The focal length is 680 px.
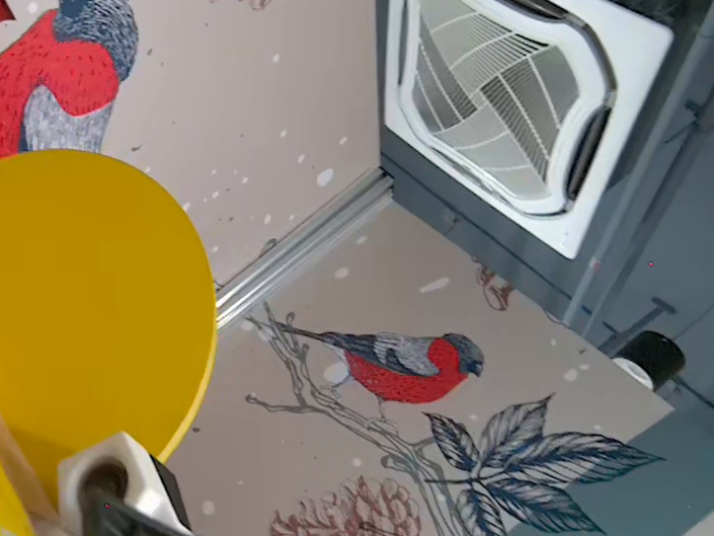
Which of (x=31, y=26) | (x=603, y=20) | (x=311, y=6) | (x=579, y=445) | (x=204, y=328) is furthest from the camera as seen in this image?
(x=603, y=20)

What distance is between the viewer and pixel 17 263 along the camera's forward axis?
32.7cm

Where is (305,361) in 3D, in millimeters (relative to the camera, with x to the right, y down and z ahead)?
(-71, 113, 909)

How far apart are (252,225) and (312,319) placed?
142mm

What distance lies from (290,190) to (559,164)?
1.872m

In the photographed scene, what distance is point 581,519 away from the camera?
0.805m

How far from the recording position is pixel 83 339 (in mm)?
312

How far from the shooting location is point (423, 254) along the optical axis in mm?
986

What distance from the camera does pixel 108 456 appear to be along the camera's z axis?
0.735ft

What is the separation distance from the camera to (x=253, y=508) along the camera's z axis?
2.640 ft

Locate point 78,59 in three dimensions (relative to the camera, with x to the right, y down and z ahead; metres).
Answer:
(-0.243, -0.176, 0.580)

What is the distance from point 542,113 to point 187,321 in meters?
2.385

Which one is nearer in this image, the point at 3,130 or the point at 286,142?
the point at 3,130

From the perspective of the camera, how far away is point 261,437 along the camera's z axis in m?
0.853

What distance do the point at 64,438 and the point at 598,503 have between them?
65.8 centimetres

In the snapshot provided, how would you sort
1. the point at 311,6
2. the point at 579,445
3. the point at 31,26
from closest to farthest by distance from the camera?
the point at 31,26
the point at 311,6
the point at 579,445

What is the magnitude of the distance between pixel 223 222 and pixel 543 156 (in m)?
1.978

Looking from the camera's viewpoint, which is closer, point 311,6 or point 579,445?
point 311,6

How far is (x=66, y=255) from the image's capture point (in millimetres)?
331

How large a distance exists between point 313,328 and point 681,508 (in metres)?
0.413

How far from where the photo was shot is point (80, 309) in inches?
12.52

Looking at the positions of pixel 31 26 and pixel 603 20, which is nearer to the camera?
pixel 31 26

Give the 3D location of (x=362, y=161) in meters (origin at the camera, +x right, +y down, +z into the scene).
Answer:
(-0.007, -0.133, 1.013)
